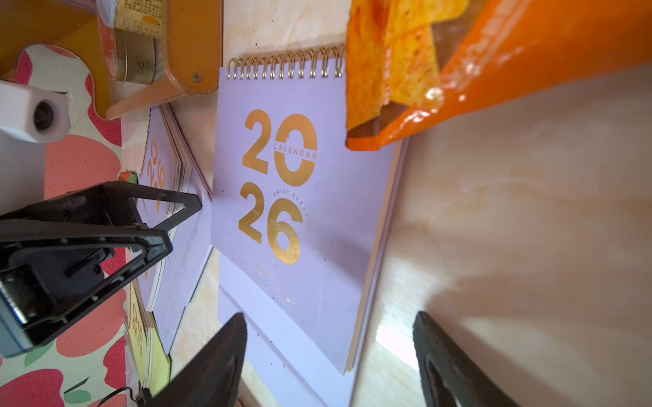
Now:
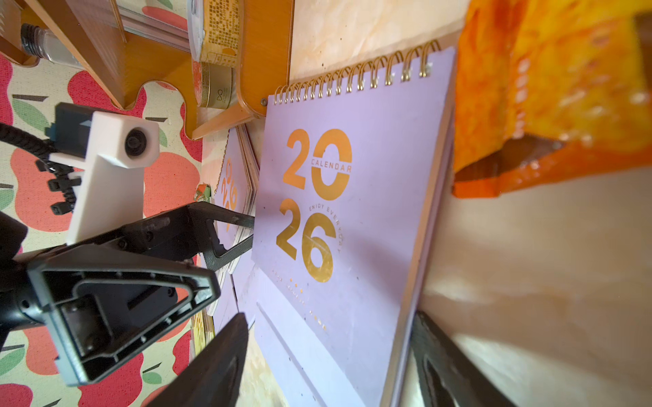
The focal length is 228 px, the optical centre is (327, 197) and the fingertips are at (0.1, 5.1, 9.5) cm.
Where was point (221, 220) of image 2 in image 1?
[146, 198]
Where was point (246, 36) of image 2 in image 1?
[170, 5]
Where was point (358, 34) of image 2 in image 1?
[288, 18]
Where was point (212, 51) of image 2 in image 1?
[130, 18]
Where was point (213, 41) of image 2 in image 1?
[130, 6]
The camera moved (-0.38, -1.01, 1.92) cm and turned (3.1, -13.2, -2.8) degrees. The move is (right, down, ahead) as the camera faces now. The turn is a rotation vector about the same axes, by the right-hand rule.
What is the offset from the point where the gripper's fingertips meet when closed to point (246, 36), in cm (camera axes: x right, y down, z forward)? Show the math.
In image 1: (170, 5)
Lens distortion: small
Without the rotation = (170, 5) rotated by (-3.1, 13.2, 2.8) degrees = (250, 39)
Disparity in x = 250 − 246 = 4 px, too small to triangulate
Depth ≈ 17.7 cm
Right of the camera ≈ -6.3 cm
Down from the camera ≈ -11.7 cm
From the fingertips = (right, down, depth) − fingertips = (-6.3, -11.7, 17.7) − (0.1, 5.1, 9.5) = (-6.4, -16.8, 8.2) cm
Between the fingers? no
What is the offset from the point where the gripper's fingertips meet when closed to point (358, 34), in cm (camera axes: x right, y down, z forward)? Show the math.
In image 1: (288, 18)
Lens distortion: small
Without the rotation = (288, 18) rotated by (-3.1, 13.2, 2.8) degrees = (349, 38)
Disparity in x = 349 − 358 = -9 px, too small to triangulate
Depth ≈ 12.9 cm
Right of the camera ≈ 1.8 cm
Down from the camera ≈ -8.6 cm
From the fingertips = (right, down, depth) − fingertips = (1.8, -8.6, 12.9) − (0.1, 5.1, 9.5) = (1.7, -13.7, 3.4) cm
Between the fingers? no
